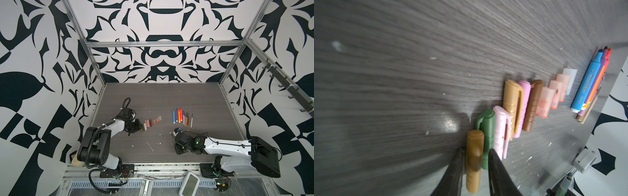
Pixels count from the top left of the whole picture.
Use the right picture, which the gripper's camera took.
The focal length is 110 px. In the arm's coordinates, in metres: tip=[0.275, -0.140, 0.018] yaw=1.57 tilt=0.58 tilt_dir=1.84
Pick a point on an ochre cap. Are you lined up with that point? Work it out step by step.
Ochre cap: at (474, 153)
Spot straight below the gripper: (474, 156)
Error right in the picture: about -0.002 m
Error up in the picture: about 0.009 m
Picture right, in the arm's axes = (cos(yaw), sin(yaw)) = (cos(1.57), sin(1.57)) = (0.001, 1.000)
Picture up, in the arm's axes = (-sin(yaw), cos(yaw)) = (-1.000, 0.001)
Move = error right * picture right + error up * picture up = -0.002 * (0.001, 1.000) + 0.009 * (-1.000, 0.001) = (-0.009, -0.002) m
New position = tip + move = (0.275, -0.140) + (-0.009, -0.002) = (0.266, -0.142) m
Distance to move = sqrt((-0.009)^2 + (-0.002)^2) = 0.009 m
Lined up (within 0.02 m)? 0.009 < 0.02, so yes
